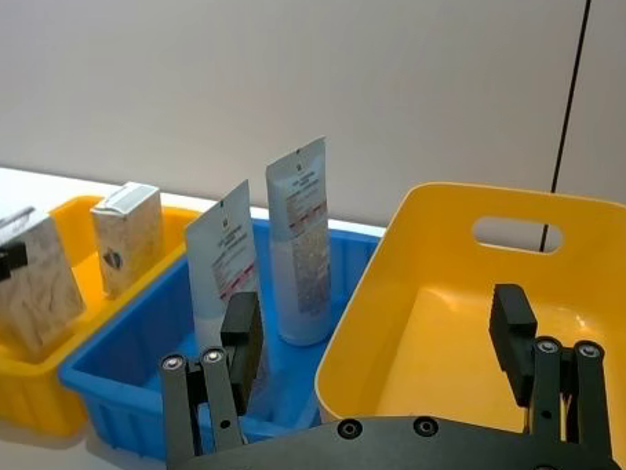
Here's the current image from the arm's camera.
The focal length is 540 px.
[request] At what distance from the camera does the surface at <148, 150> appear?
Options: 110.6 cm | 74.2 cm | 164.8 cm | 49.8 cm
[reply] 74.2 cm
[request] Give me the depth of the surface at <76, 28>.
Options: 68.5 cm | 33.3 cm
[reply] 68.5 cm
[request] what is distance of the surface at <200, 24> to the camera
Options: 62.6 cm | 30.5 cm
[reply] 62.6 cm
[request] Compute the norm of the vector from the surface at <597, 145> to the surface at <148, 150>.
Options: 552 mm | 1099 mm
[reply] 552 mm
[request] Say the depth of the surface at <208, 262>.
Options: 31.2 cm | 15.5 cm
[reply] 31.2 cm
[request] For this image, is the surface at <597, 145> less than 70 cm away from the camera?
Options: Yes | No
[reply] Yes
